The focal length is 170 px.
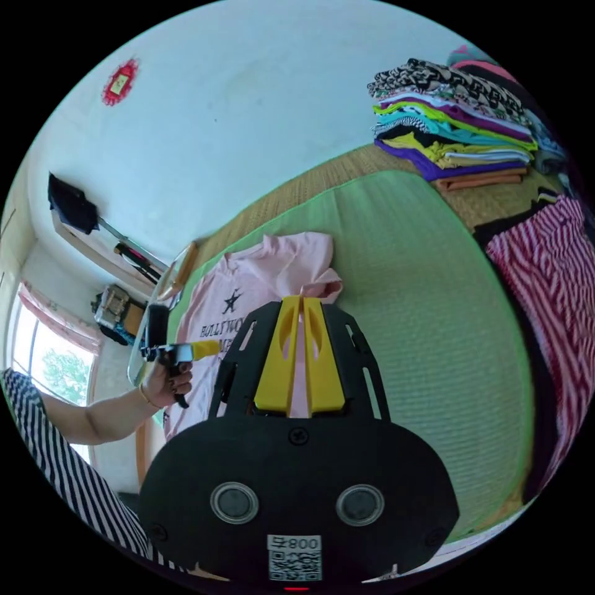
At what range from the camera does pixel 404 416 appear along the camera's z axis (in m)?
0.17

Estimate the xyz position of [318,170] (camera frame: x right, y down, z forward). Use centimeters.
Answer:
(7.9, -56.1, 62.4)

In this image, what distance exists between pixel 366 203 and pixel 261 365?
1.472 ft

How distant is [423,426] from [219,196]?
1.16 metres

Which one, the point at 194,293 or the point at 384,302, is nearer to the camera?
the point at 384,302

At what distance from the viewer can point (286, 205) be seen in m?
0.61

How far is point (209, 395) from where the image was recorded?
377 mm

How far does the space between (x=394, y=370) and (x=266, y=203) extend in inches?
31.94

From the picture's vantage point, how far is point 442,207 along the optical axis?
25.4 centimetres

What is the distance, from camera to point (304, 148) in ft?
1.94

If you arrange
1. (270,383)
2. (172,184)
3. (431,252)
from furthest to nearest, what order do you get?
(172,184), (431,252), (270,383)

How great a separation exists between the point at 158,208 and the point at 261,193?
73.1 centimetres

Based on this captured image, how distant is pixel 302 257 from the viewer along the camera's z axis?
15.69 inches

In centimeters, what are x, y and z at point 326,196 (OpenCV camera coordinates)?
(8.3, -33.0, 48.5)

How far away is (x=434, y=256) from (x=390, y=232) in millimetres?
104

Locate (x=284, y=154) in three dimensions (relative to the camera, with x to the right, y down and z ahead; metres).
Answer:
(-0.070, -0.659, 0.617)

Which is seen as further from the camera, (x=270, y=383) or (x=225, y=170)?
(x=225, y=170)

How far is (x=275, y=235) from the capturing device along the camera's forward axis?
540 millimetres

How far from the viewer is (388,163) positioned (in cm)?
41.2

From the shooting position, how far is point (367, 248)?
12.54 inches

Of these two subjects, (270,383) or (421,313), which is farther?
(421,313)

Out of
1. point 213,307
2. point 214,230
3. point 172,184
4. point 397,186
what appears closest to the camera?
point 397,186

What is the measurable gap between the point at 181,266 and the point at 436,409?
1.25 m
